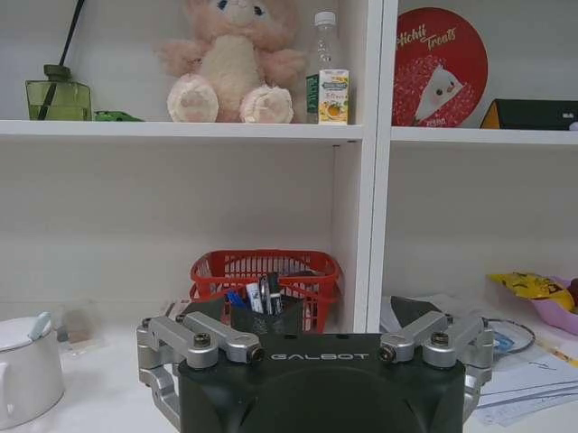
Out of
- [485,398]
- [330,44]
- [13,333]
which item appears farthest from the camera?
[330,44]

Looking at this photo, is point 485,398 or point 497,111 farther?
point 497,111

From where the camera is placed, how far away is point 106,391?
0.445 meters

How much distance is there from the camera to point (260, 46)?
0.572m

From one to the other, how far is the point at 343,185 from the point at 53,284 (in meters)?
0.609

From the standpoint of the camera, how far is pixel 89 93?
644mm

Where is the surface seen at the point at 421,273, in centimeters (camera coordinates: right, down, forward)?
(27.5, 10.7, 74.0)

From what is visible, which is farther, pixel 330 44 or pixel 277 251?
pixel 277 251

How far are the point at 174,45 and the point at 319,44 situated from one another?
0.224 m

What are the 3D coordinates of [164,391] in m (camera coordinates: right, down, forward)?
(-0.057, 0.077, 0.160)

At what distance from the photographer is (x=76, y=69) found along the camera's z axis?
0.644m

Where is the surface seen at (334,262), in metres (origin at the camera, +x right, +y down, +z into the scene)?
(0.078, 0.071, 0.624)

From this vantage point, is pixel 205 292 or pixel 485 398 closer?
pixel 485 398

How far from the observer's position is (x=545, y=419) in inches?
16.14

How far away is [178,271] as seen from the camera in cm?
71.4

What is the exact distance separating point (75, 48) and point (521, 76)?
0.839m

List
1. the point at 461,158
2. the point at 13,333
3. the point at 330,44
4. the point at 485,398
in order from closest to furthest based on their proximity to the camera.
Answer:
the point at 13,333, the point at 485,398, the point at 330,44, the point at 461,158

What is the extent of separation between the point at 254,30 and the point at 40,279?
2.068 ft

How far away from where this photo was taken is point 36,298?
713mm

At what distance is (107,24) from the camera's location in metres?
0.632

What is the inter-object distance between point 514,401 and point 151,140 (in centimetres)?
59.3

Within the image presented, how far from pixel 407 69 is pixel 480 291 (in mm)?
484

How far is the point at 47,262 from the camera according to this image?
0.701 metres
